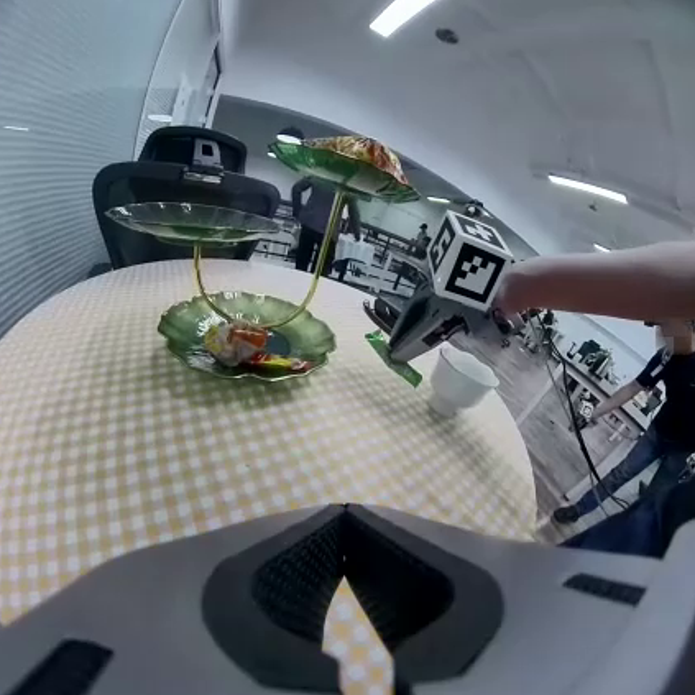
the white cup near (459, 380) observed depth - 34.7 cm
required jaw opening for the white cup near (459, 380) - 8.6 cm
